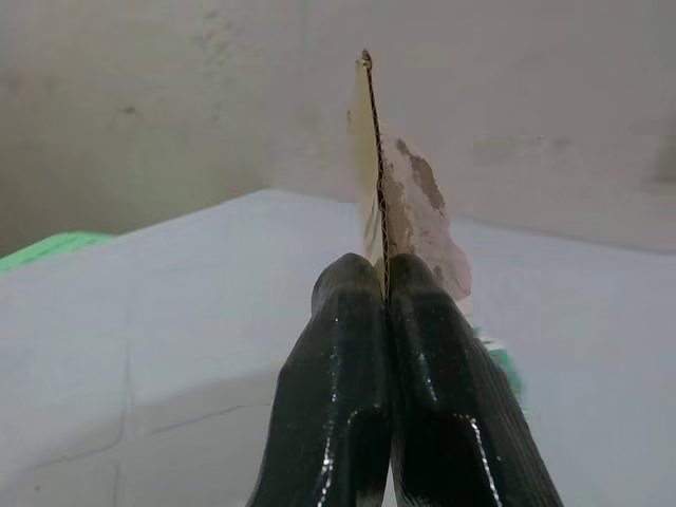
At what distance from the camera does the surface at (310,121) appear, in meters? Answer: 0.852
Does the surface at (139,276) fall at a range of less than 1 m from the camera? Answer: Yes.
